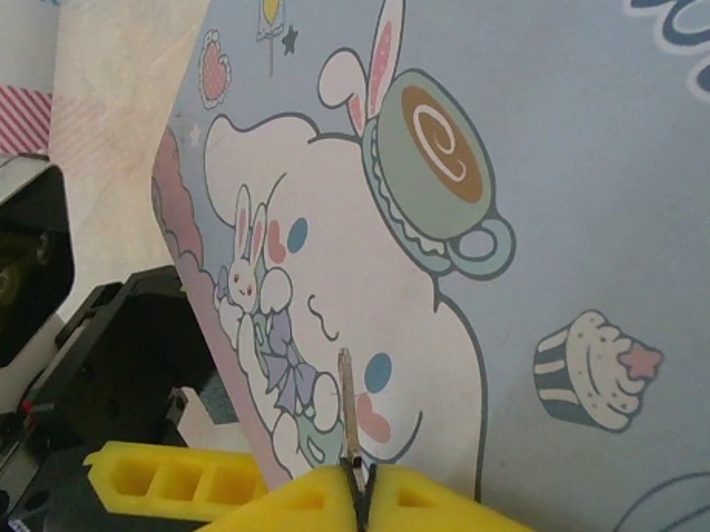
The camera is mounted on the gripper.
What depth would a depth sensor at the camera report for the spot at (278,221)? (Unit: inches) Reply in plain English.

The camera is 5 inches from the spot at (278,221).

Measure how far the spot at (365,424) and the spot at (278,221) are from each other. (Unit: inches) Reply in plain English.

About 2 inches apart.

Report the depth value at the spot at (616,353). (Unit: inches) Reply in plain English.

Approximately 3 inches.

